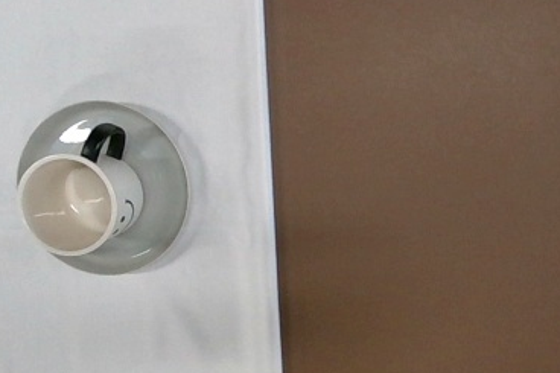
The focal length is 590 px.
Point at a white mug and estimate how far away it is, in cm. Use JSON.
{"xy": [81, 198], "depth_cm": 62.3}
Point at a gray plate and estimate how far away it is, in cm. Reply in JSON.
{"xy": [152, 154], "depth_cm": 62.5}
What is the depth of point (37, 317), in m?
0.665
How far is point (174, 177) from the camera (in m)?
0.627
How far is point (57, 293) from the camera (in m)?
0.659
